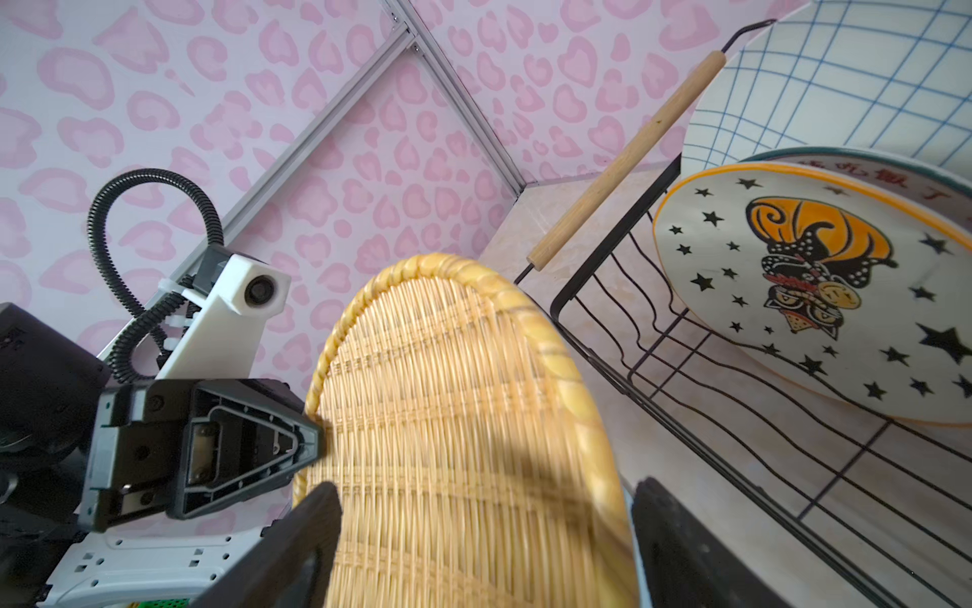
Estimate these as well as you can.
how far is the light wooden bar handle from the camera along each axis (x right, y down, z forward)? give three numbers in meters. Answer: (0.168, -0.162, 0.306)
